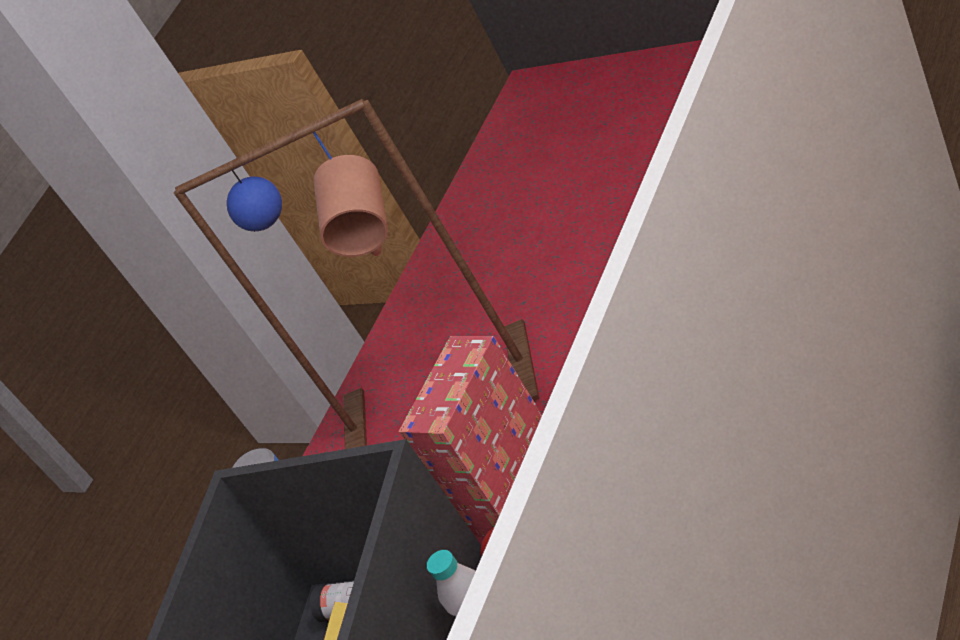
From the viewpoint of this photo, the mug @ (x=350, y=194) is 1.66 m away.
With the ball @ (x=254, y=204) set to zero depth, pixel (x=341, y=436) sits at 0.29 m.
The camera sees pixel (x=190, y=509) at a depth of 3.18 m.
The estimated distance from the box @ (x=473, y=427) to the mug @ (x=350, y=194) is 0.31 m.
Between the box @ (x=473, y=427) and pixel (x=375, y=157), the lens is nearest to the box @ (x=473, y=427).
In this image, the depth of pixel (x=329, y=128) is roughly 3.02 m.
